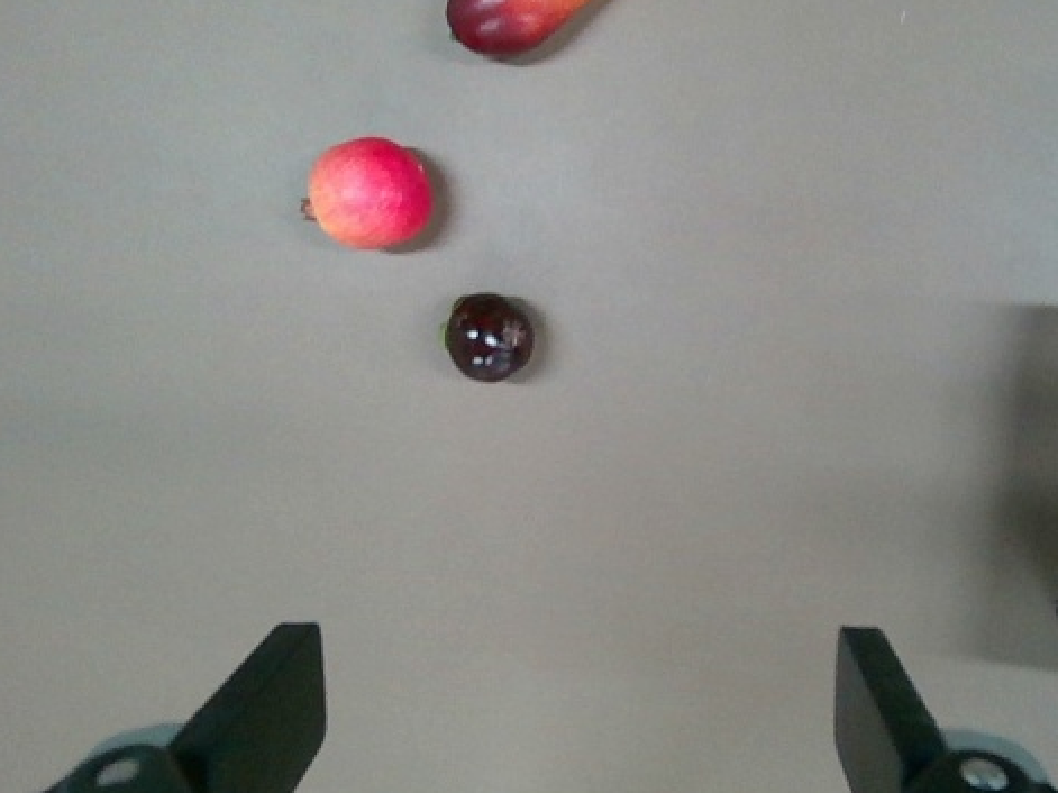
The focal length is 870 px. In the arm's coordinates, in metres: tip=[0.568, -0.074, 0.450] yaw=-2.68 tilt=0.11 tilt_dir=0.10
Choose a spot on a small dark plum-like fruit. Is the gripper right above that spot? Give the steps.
Small dark plum-like fruit: pixel (488, 333)
Spot straight below the gripper: (689, 398)
Error right in the picture ~ -0.128 m
Error up in the picture ~ 0.049 m
Picture right, in the arm's axes = (cos(yaw), sin(yaw)) = (cos(-2.68), sin(-2.68)) = (-0.895, -0.445)
Picture up, in the arm's axes = (-sin(yaw), cos(yaw)) = (0.445, -0.895)
Move = error right * picture right + error up * picture up = -0.128 * (-0.895, -0.445) + 0.049 * (0.445, -0.895) = (0.136, 0.013) m
Target = tip + move = (0.568, -0.074) + (0.136, 0.013) = (0.704, -0.061) m
Distance to move = sqrt(0.136**2 + 0.013**2) = 0.137 m
Lined up (within 0.02 m)? 0.137 >= 0.02, so no
